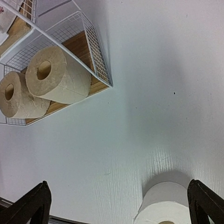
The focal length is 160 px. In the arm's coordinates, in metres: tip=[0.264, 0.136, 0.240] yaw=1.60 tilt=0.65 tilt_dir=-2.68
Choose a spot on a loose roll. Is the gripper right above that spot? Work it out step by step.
Loose roll: pixel (167, 207)
Where the gripper would land: (154, 150)
Offset right in the picture: about 0.032 m
Offset up in the picture: about -0.082 m
Picture right, in the arm's axes = (cos(yaw), sin(yaw)) = (cos(1.60), sin(1.60)) = (-0.029, 1.000)
Picture up, in the arm's axes = (-sin(yaw), cos(yaw)) = (-1.000, -0.029)
Move = offset right * picture right + offset up * picture up = 0.032 * (-0.029, 1.000) + (-0.082) * (-1.000, -0.029) = (0.081, 0.034) m
Goal = tip + move = (0.264, 0.136) + (0.081, 0.034) = (0.345, 0.170) m
Length of the move = sqrt(0.081^2 + 0.034^2) = 0.088 m
Lined up (within 0.02 m)? 0.088 >= 0.02, so no
